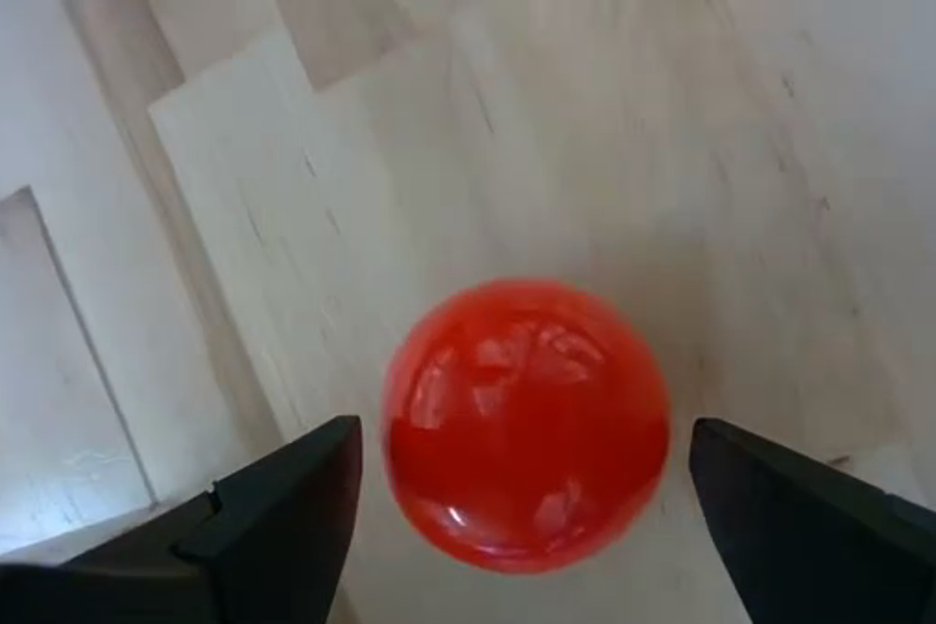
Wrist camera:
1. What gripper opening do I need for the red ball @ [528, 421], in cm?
roughly 5.1 centimetres
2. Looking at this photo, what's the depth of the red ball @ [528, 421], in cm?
roughly 10.0 centimetres
